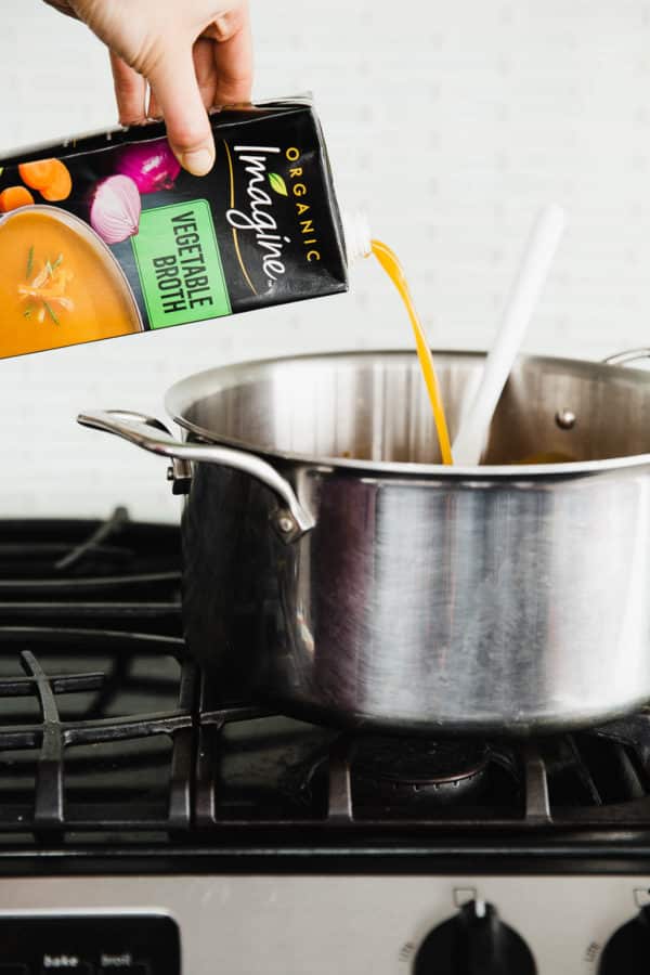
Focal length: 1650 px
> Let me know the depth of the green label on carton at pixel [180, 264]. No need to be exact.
84 cm.
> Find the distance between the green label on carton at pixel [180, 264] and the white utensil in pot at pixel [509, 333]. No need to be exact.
21 cm.
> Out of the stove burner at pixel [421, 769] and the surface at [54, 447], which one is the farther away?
The surface at [54, 447].
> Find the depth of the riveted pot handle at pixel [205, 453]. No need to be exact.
75 cm.
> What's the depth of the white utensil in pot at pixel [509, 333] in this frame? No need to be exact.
95 cm.
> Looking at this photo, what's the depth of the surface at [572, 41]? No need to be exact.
108 cm.
